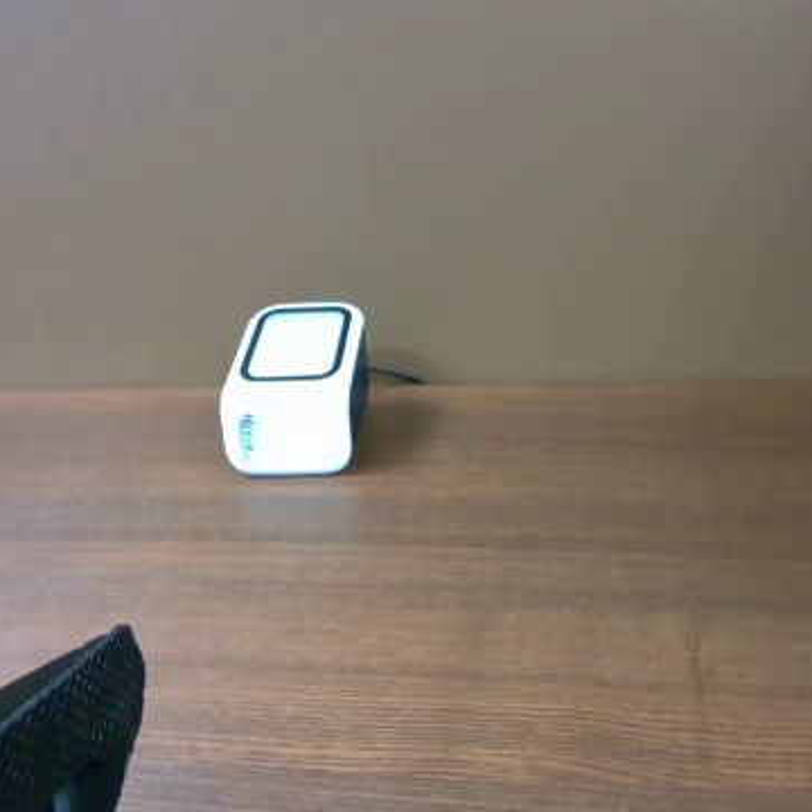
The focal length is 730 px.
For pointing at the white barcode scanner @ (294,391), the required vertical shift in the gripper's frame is down.
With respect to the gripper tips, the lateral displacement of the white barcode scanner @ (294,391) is 13.9 centimetres left.
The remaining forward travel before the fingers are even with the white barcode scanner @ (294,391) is 37.9 centimetres.
